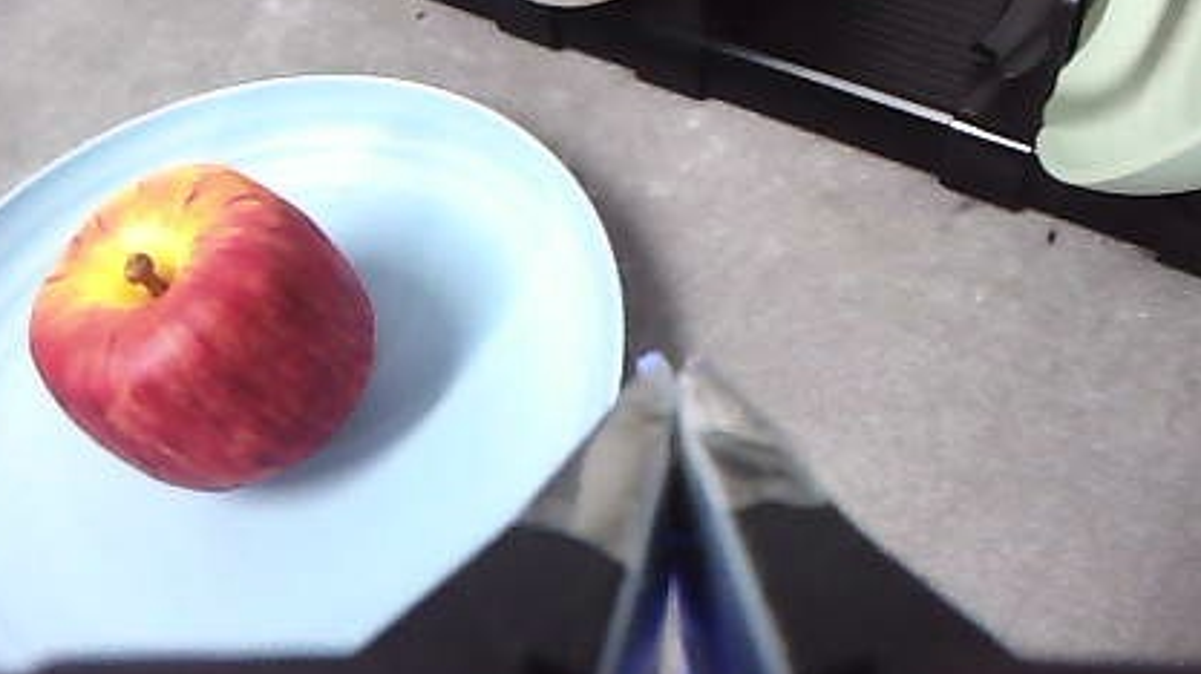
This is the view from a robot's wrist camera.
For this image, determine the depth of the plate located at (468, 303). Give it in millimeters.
356 mm
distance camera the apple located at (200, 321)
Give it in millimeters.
279 mm
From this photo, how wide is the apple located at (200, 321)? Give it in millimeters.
75 mm
